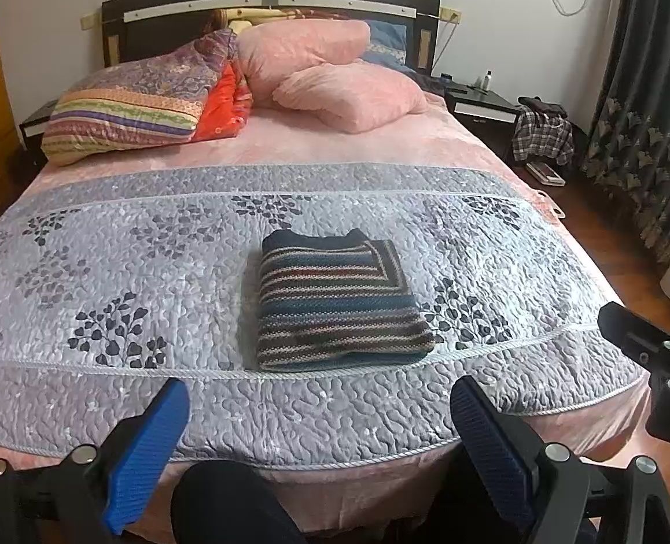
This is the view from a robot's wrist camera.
is the spot at (58, 224) nearer to camera compared to the spot at (113, 313)
(yes/no)
=> no
Is the spot at (346, 384) or is the spot at (41, 235) the farther one from the camera?
=> the spot at (41, 235)
hey which is further back, the spot at (194, 22) or the spot at (230, 321)
=> the spot at (194, 22)
Distance of the spot at (113, 313) relative to the spot at (230, 321) in cm?
=> 22.3 centimeters
Can you tell how far the spot at (175, 299) is from the camera in cm?
=> 58.7 centimeters
From the spot at (58, 224), how far is the spot at (194, 22) in cm?
=> 151.7 centimeters
Length of the straight line joining the spot at (346, 384) and the spot at (175, 299) in cm?
=> 33.5 centimeters
